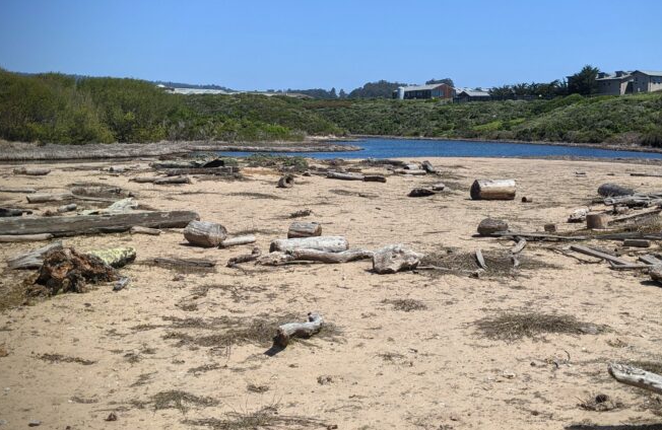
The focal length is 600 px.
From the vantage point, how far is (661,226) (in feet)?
37.5

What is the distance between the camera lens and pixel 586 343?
6.27 m

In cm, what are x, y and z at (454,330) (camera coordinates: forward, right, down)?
(690, 143, 133)

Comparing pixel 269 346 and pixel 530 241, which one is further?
pixel 530 241

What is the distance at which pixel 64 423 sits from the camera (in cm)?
501

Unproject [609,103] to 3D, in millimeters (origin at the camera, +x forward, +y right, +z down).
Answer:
(66518, 32426, -12922)

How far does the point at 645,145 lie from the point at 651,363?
50322 millimetres

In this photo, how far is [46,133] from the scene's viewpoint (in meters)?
38.2

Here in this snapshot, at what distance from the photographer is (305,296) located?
8.27 meters

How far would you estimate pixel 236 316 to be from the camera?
295 inches

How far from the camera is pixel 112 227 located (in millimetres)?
11686

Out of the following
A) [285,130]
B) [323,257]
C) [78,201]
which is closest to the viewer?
[323,257]

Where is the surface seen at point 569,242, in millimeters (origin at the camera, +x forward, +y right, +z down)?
(11014, 4512, 534)

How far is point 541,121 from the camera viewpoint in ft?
226

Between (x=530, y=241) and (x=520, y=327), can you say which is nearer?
(x=520, y=327)

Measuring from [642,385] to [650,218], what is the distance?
9.43 metres

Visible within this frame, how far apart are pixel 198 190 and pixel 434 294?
11.6 meters

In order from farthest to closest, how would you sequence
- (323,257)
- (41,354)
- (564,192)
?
1. (564,192)
2. (323,257)
3. (41,354)

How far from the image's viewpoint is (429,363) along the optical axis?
6.02 meters

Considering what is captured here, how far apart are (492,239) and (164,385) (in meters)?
7.59

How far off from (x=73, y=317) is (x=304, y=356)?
2934 millimetres

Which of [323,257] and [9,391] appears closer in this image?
[9,391]

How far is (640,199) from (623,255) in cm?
570
